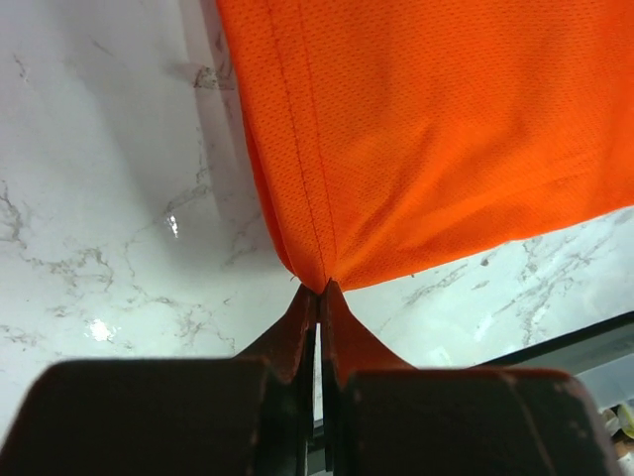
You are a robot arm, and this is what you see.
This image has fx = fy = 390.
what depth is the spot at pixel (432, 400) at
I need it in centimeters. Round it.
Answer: 3 centimeters
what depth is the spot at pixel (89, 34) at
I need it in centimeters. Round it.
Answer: 8 centimeters
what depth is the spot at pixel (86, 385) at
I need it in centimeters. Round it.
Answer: 3 centimeters
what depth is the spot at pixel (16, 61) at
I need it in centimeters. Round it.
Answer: 8 centimeters
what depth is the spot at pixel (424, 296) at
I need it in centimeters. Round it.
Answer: 21 centimeters
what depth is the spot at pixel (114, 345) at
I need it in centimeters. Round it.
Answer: 16 centimeters
